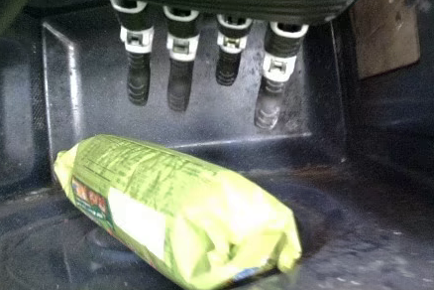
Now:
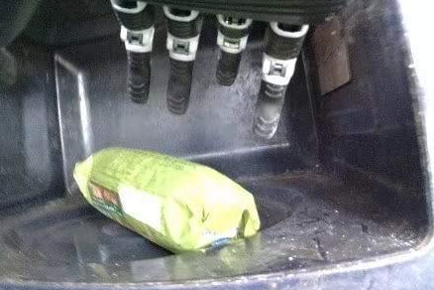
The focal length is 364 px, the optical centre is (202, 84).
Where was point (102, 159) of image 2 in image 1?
[90, 150]
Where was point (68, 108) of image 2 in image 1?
[57, 83]
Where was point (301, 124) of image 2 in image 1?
[327, 111]
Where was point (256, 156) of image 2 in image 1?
[272, 146]
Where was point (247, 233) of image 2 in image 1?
[283, 264]
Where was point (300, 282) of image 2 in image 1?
out of view
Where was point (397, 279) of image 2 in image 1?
out of view
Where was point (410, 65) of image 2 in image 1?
out of view
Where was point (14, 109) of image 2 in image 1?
out of view
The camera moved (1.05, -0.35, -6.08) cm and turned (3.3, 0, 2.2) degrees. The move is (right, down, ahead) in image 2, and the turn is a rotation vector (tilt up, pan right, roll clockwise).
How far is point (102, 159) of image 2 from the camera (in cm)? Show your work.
In image 1: (90, 150)
Lens distortion: too large to triangulate
Estimated depth ≈ 25.5 cm
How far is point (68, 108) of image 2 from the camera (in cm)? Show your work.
In image 1: (57, 83)
Lens distortion: too large to triangulate
Estimated depth ≈ 44.3 cm
